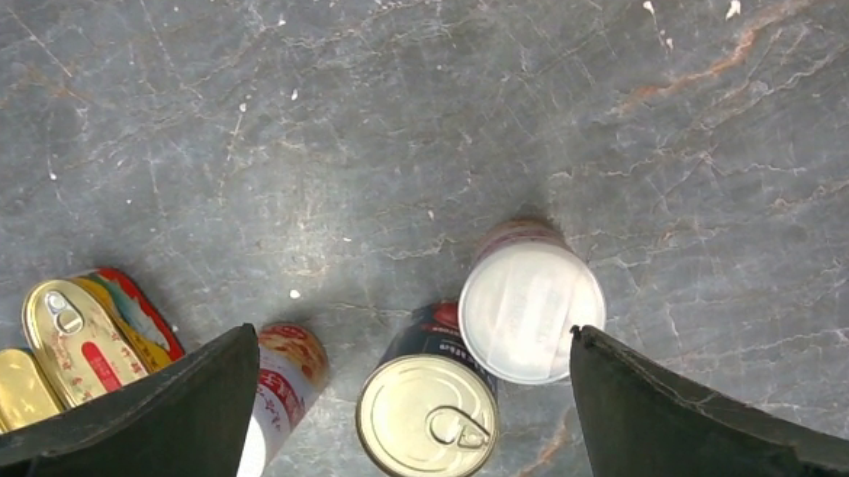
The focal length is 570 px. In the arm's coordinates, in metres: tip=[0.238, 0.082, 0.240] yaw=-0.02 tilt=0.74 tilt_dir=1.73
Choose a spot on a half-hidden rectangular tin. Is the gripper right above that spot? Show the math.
Half-hidden rectangular tin: pixel (10, 387)
Spot straight below the gripper: (468, 250)
Gap right in the picture ≈ -0.311 m
Gap up in the picture ≈ -0.098 m
Picture right, in the arm's axes = (cos(yaw), sin(yaw)) = (cos(-0.02), sin(-0.02)) = (1.000, -0.020)
Picture up, in the arm's axes = (-sin(yaw), cos(yaw)) = (0.020, 1.000)
Move = gap right * picture right + gap up * picture up = -0.311 * (1.000, -0.020) + (-0.098) * (0.020, 1.000) = (-0.313, -0.092) m
Goal = tip + move = (0.238, 0.082) + (-0.313, -0.092) = (-0.075, -0.010) m
Distance to move = sqrt((-0.313)^2 + (-0.092)^2) = 0.326 m
Lined up (within 0.02 m)? 0.326 >= 0.02, so no
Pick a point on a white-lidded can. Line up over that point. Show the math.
White-lidded can: pixel (530, 290)
Spot straight below the gripper: (468, 250)
Gap right in the picture ≈ 0.036 m
Gap up in the picture ≈ -0.004 m
Picture right, in the arm's axes = (cos(yaw), sin(yaw)) = (cos(-0.02), sin(-0.02)) = (1.000, -0.020)
Picture up, in the arm's axes = (-sin(yaw), cos(yaw)) = (0.020, 1.000)
Move = gap right * picture right + gap up * picture up = 0.036 * (1.000, -0.020) + (-0.004) * (0.020, 1.000) = (0.036, -0.005) m
Goal = tip + move = (0.238, 0.082) + (0.036, -0.005) = (0.274, 0.077) m
Distance to move = sqrt(0.036^2 + (-0.005)^2) = 0.036 m
Lined up before the move (within 0.02 m)? 0.036 >= 0.02, so no
